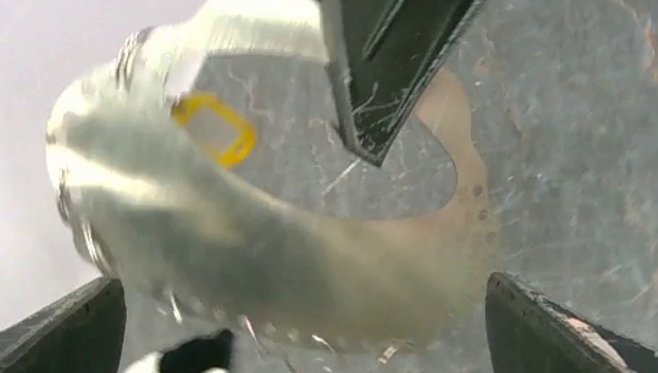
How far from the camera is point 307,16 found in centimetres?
21.9

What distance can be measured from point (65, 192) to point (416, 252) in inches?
4.95

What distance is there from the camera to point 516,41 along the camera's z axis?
24.46 inches

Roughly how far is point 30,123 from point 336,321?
2.058 ft

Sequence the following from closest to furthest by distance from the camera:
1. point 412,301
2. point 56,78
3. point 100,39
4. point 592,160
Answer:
point 412,301
point 592,160
point 56,78
point 100,39

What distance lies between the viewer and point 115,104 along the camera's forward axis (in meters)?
0.203

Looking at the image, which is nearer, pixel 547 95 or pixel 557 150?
pixel 557 150

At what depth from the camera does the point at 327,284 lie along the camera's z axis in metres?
0.223

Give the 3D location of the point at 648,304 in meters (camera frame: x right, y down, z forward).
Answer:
(0.216, 0.080, 0.423)

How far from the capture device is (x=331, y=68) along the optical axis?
0.221 meters

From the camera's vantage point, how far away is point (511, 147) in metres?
0.552

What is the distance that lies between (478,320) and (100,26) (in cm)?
61.7

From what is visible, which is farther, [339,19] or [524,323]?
[339,19]

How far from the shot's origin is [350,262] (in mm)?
225

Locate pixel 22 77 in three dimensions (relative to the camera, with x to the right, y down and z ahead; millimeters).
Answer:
(-360, -128, 723)

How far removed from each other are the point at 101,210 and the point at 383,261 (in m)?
0.101

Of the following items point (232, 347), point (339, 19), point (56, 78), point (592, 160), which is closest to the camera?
point (339, 19)

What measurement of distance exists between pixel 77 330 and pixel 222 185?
10.1 centimetres

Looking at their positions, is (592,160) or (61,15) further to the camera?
(61,15)

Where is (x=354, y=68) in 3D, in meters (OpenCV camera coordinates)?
(0.009, -0.040, 0.217)

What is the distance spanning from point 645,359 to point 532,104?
1.647ft

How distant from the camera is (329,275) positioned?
0.731ft

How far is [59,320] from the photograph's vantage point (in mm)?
112
